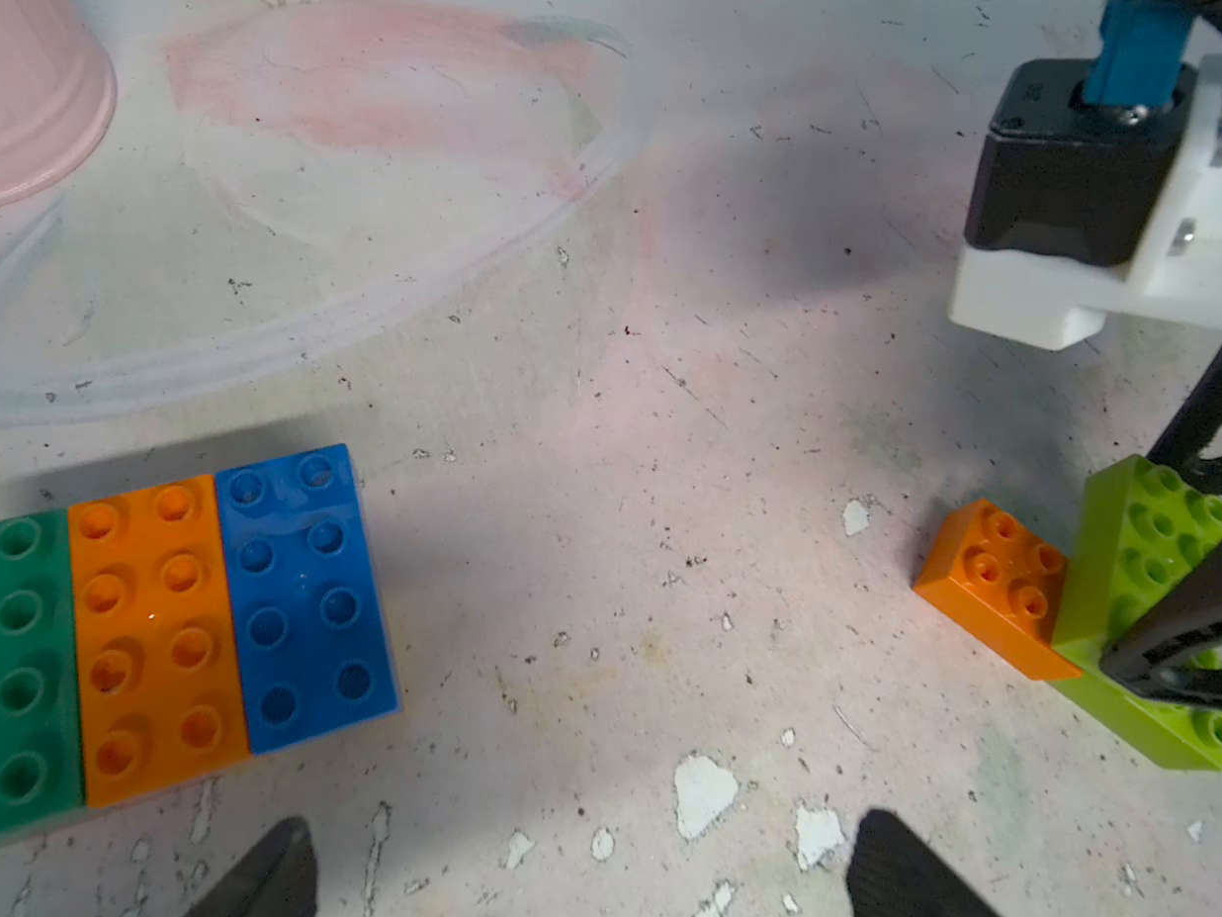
The orange brick at pixel (161, 697), length end to end? 63 millimeters
